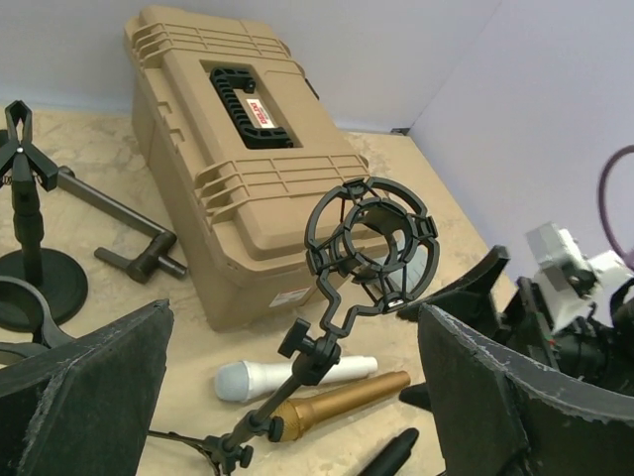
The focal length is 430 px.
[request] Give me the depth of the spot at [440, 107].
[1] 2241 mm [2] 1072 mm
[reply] [2]
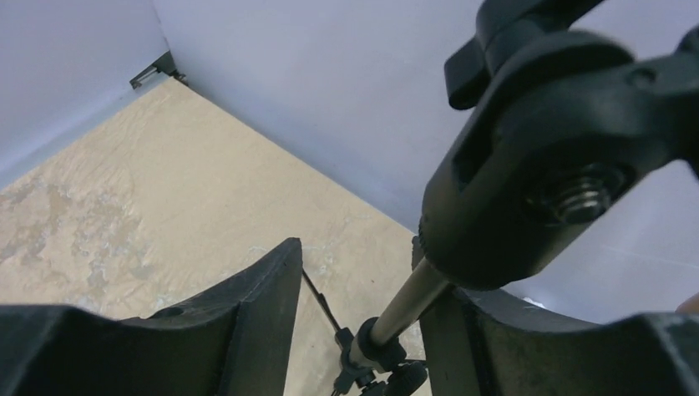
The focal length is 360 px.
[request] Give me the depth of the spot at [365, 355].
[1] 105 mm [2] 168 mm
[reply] [2]
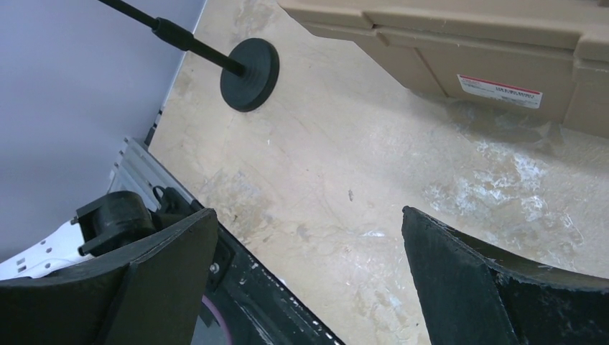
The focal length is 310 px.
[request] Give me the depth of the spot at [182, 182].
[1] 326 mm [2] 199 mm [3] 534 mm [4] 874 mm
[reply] [3]
